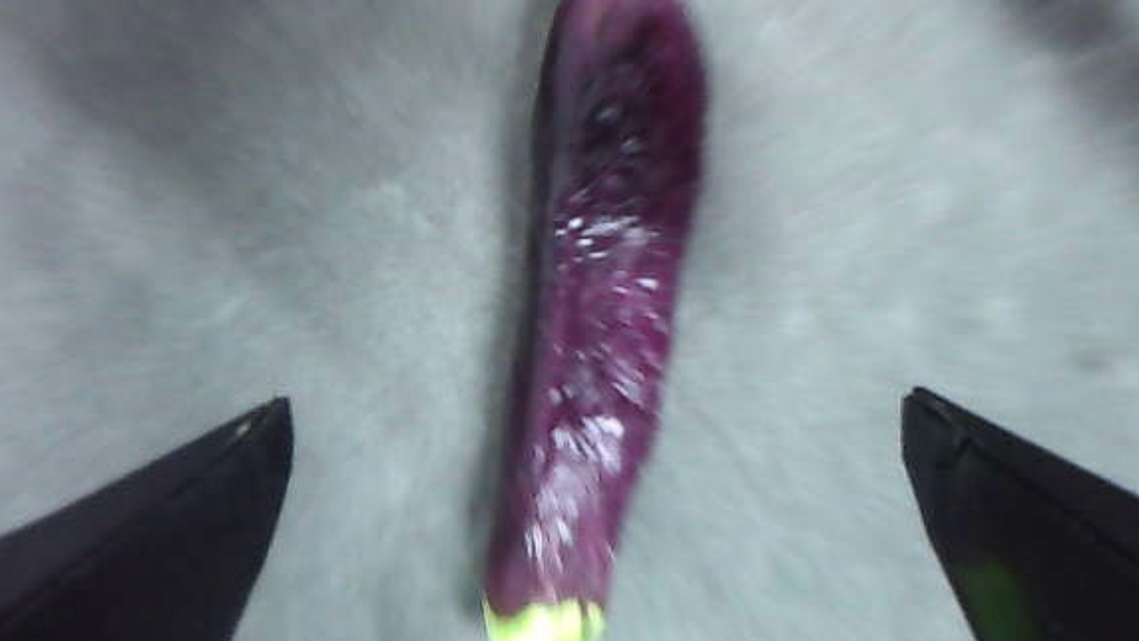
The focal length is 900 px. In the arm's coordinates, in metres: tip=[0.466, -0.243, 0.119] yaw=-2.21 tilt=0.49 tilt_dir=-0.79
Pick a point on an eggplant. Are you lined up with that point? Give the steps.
Eggplant: at (618, 128)
Going straight down, the gripper lands at: (577, 399)
Gap right in the picture: about 0.010 m
Gap up in the picture: about 0.061 m
Picture right, in the arm's axes = (cos(yaw), sin(yaw)) = (cos(-2.21), sin(-2.21)) = (-0.597, -0.803)
Picture up, in the arm's axes = (-sin(yaw), cos(yaw)) = (0.803, -0.597)
Move = gap right * picture right + gap up * picture up = 0.010 * (-0.597, -0.803) + 0.061 * (0.803, -0.597) = (0.043, -0.044) m
Goal = tip + move = (0.466, -0.243) + (0.043, -0.044) = (0.509, -0.287) m
Distance to move = sqrt(0.043^2 + (-0.044)^2) = 0.062 m
Lined up (within 0.02 m)? 0.062 >= 0.02, so no
